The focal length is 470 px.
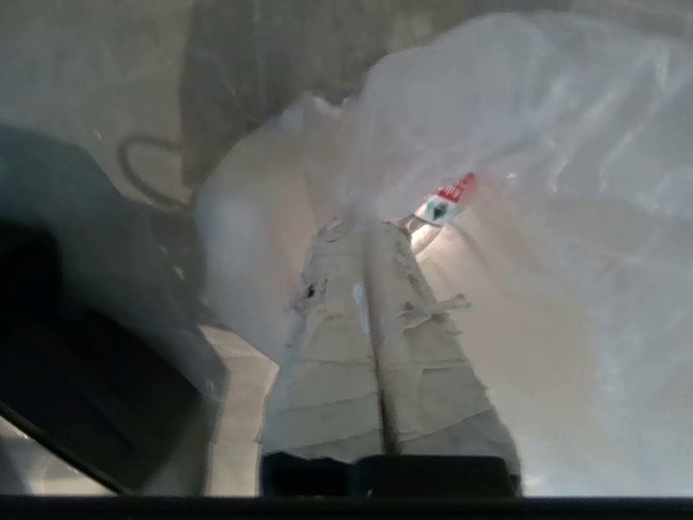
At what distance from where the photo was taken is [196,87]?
17.78 inches

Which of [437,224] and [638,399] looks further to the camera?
[638,399]

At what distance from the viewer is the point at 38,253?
0.488m

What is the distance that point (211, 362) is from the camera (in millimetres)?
600

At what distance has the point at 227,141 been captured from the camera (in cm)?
47.2

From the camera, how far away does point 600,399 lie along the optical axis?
0.580 metres

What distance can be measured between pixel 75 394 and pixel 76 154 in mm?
265

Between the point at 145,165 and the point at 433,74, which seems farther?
the point at 145,165

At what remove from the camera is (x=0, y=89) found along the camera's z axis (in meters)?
0.462

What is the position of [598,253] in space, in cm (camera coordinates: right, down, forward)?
(26.1, -0.6, 49.4)

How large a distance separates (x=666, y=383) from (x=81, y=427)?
0.622 m

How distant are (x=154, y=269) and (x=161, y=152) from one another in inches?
5.66

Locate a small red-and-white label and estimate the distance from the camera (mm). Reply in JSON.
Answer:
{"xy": [450, 198], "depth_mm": 473}

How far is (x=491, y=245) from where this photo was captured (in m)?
0.498

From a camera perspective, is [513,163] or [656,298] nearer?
[513,163]

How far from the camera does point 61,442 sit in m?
0.335

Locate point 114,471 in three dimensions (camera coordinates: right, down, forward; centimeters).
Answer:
(-18.9, 17.2, 36.7)

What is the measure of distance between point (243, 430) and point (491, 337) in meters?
0.364
